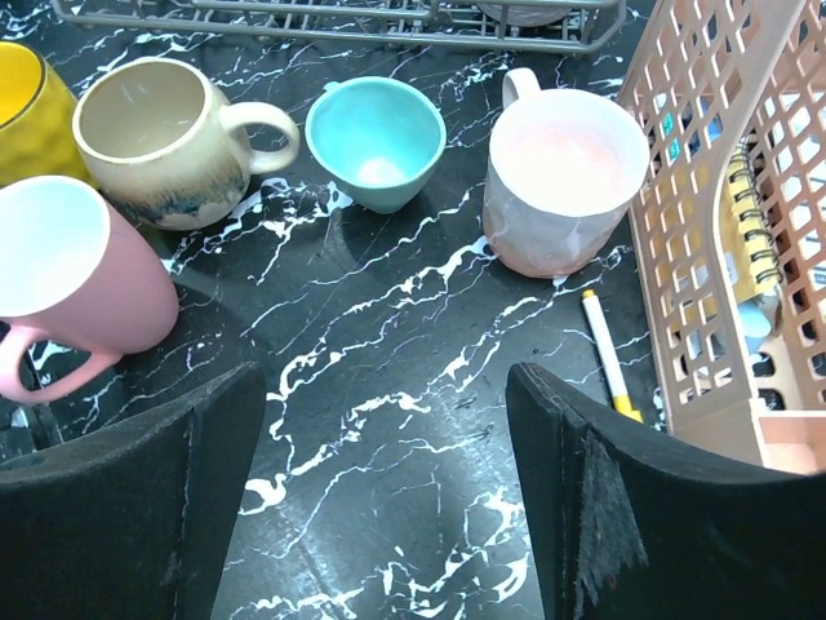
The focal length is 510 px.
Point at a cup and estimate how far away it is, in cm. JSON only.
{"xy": [87, 287], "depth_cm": 25.2}
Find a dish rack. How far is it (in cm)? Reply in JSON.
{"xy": [396, 22], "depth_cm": 44.6}
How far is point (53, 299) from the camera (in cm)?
24.5
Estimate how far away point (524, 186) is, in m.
0.278
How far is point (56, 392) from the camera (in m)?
0.278
